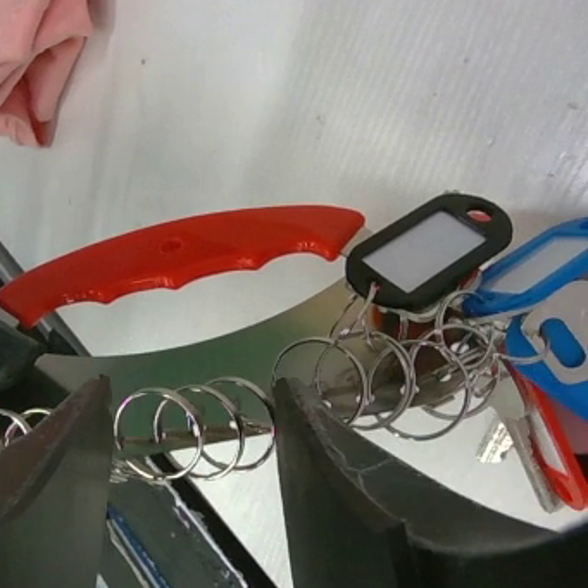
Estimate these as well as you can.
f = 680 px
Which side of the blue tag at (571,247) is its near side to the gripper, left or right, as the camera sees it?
left
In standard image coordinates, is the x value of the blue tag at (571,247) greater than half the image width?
yes
